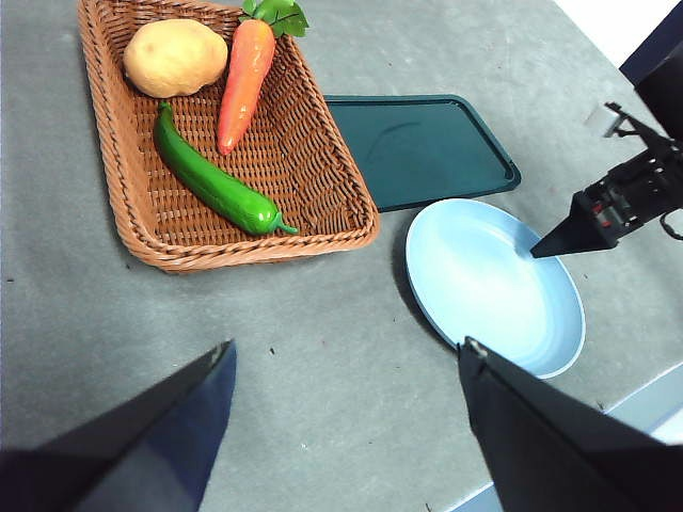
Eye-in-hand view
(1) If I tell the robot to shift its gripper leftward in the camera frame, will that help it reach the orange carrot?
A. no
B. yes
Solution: B. yes
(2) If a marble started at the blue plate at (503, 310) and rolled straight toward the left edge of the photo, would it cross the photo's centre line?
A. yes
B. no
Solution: A. yes
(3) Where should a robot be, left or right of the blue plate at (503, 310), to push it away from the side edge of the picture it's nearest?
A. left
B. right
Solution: B. right
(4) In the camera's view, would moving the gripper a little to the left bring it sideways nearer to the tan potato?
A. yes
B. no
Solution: A. yes
